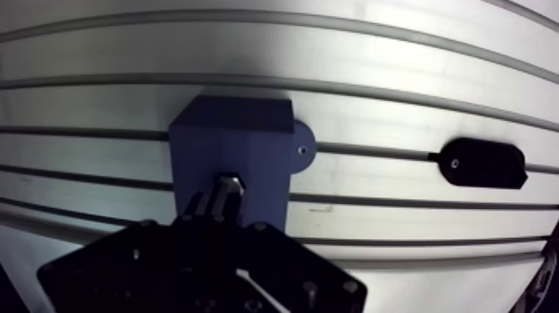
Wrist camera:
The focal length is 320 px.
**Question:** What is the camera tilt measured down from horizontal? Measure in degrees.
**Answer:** Approx. 64 deg.

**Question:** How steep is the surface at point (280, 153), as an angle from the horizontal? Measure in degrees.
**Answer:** Approx. 3 deg.

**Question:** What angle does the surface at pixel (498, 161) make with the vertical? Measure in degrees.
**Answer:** Approx. 37 deg.

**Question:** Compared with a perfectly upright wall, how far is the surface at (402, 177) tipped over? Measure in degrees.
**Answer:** Approx. 90 deg.

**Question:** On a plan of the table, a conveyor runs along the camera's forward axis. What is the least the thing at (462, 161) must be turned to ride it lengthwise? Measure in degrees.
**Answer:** Approx. 88 deg.

